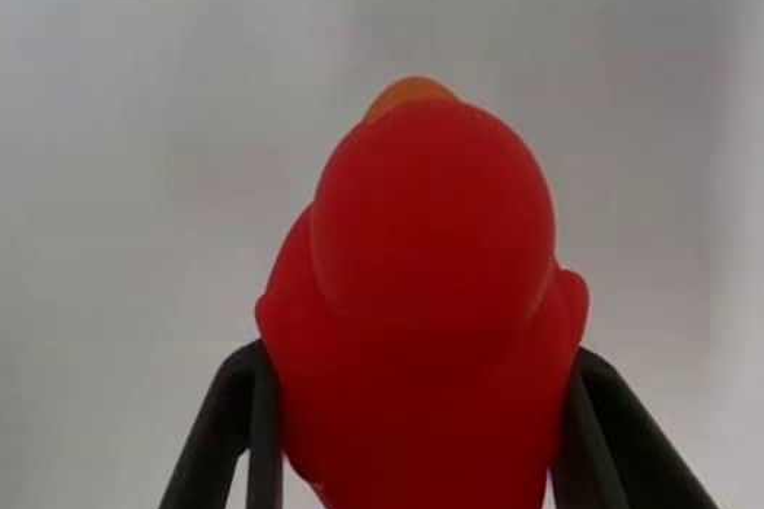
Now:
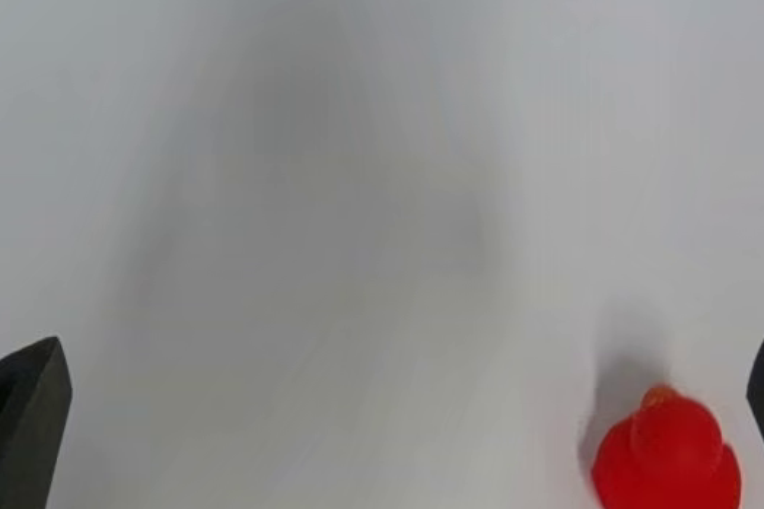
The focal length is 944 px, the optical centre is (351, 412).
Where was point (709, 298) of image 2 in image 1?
out of view
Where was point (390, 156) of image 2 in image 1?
out of view
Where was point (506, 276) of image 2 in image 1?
hidden
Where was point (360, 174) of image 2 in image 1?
out of view
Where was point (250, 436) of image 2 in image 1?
out of view
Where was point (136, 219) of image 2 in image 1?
out of view
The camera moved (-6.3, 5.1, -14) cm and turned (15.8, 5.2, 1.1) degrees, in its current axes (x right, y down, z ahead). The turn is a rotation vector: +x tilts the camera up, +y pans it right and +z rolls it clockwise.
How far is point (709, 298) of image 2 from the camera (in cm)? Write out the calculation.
In image 1: out of view, so can't triangulate
Depth ~ 33.6 cm
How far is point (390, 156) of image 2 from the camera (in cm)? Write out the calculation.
In image 1: out of view, so can't triangulate
Depth ~ 35.5 cm
